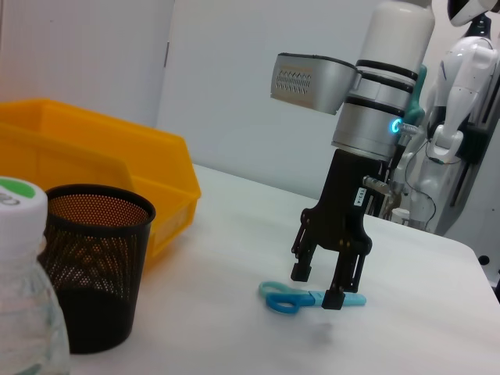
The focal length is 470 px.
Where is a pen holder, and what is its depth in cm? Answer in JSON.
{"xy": [91, 259], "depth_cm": 33.1}
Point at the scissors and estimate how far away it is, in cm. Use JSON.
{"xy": [285, 300], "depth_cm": 47.9}
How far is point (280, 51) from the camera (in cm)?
81.8
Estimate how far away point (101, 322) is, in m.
0.350
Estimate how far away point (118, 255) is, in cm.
33.8
